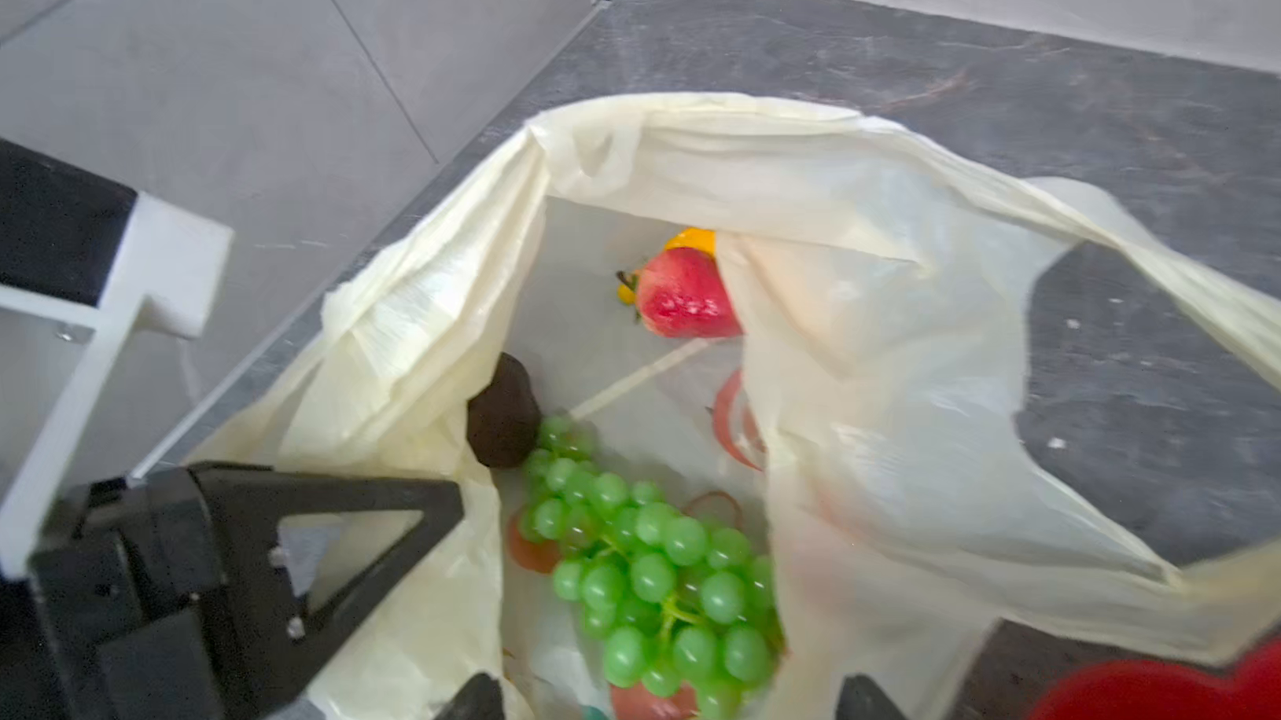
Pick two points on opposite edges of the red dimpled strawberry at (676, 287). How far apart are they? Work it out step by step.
Actual size ~ 4.8 cm
Endpoints: (663, 252), (696, 337)
Size in pixels = sqrt((696 - 663)**2 + (337 - 252)**2) = 91 px
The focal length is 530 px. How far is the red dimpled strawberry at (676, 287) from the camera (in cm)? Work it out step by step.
Distance from the camera = focal length * actual size / size in pixels = 530 * 4.8 / 91 = 28.0 cm
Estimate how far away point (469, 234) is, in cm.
16.2
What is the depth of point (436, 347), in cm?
17.0
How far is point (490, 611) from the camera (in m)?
0.215
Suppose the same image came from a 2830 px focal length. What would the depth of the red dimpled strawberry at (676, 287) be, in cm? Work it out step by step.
Distance from the camera = focal length * actual size / size in pixels = 2830 * 4.8 / 91 = 149.3 cm
